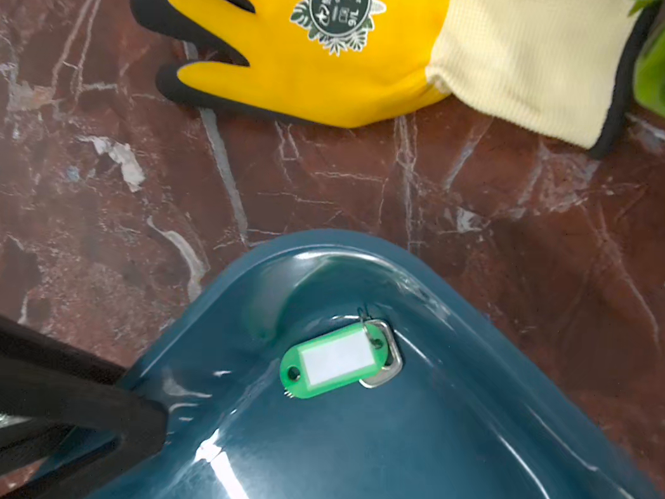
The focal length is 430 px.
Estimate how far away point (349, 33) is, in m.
0.194
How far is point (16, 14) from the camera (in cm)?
28.2
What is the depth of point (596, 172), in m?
0.176
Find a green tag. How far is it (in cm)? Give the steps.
Pixel: (337, 360)
Edges: (281, 377), (387, 342)
Span in the image = √((387 - 281)² + (377 - 342)²) = 112 px
Real span ≈ 4.9 cm
Depth = focal length · real span / span in the image = 430 · 4.9 / 112 = 18.8 cm
